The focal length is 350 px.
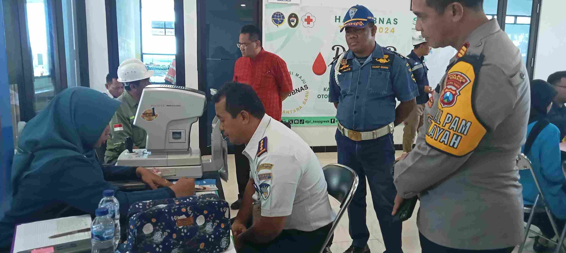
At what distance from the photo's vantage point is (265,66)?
2.99 m

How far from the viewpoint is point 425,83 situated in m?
3.31

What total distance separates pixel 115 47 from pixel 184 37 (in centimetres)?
81

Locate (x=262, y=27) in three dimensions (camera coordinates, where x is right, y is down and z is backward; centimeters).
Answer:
(-26, -126, -451)

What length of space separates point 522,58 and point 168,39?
4177 mm

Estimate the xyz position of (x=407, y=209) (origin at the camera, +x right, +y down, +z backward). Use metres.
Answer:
(0.39, 0.26, -1.10)

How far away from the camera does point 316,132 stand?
193 inches

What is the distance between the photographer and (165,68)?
4484 millimetres

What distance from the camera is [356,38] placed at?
200 cm

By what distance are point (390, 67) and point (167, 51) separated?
3.24 meters

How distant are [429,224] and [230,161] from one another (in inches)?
143

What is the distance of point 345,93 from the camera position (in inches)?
84.0

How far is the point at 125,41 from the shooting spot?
4430 mm

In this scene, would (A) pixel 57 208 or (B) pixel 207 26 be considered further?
(B) pixel 207 26

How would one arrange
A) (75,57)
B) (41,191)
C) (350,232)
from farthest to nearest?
(75,57), (350,232), (41,191)

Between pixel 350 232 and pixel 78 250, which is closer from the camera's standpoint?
pixel 78 250

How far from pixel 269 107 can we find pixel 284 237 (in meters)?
1.72

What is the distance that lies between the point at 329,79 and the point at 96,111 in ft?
4.73

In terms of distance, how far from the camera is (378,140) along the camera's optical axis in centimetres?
201

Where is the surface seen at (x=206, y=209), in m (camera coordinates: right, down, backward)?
(-0.21, 0.23, -0.96)

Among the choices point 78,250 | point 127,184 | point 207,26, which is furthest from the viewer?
point 207,26

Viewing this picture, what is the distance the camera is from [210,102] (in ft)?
15.0
